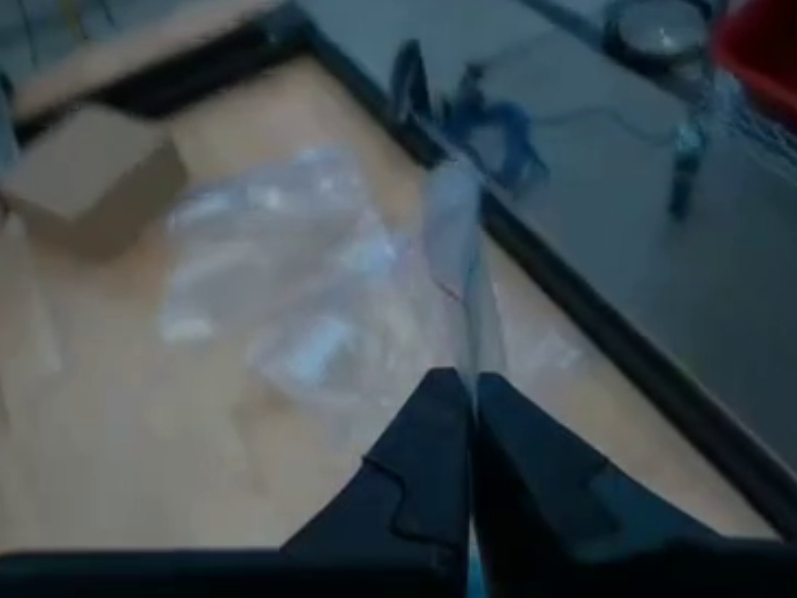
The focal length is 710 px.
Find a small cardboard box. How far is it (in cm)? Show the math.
Position in the image: (94, 180)
Endpoints: (39, 236), (150, 125)
Size in pixels = √((150 - 39)² + (236 - 125)²) = 157 px
True size ≈ 12.5 cm
Distance = focal length × true size / size in pixels = 710 × 12.5 / 157 = 56.5 cm
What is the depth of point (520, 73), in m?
1.809
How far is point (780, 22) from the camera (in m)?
1.162
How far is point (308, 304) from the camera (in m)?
0.487
